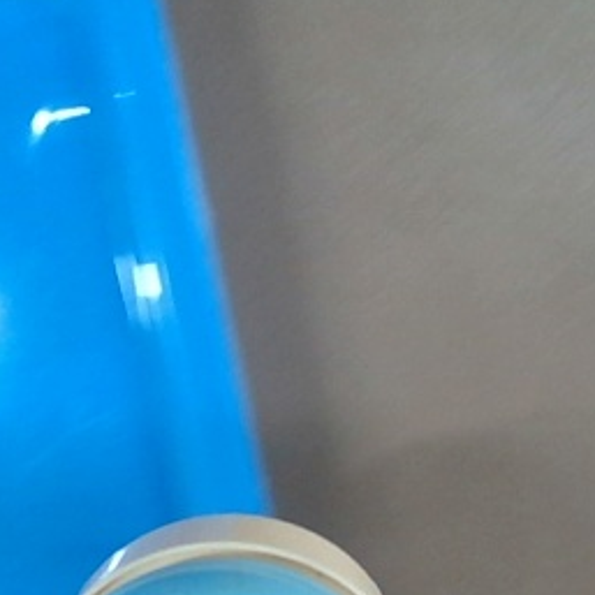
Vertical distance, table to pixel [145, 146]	1.3 inches
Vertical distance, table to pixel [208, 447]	1.3 inches
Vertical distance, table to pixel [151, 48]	1.3 inches
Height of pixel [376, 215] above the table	0.0 inches
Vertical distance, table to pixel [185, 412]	1.2 inches
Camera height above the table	8.8 inches
